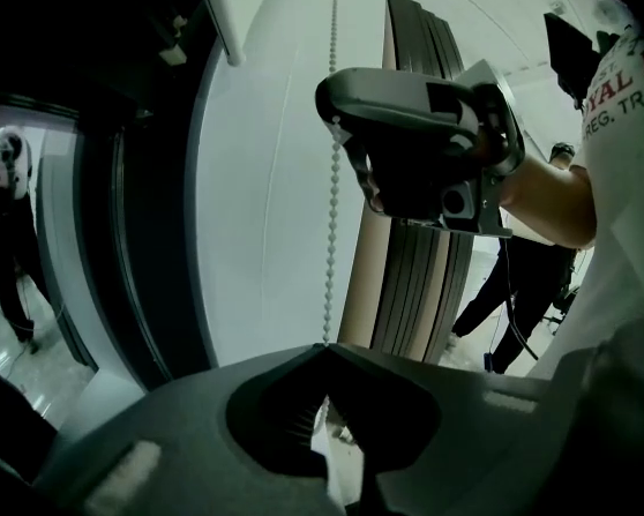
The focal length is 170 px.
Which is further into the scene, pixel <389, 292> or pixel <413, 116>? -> pixel <389, 292>
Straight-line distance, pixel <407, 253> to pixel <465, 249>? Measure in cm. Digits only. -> 33.2
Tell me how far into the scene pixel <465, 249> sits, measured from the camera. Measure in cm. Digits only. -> 51.1
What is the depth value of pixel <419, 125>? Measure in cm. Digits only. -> 7.8
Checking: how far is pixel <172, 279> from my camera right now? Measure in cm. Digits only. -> 21.5
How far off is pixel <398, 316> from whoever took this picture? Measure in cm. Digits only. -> 42.7
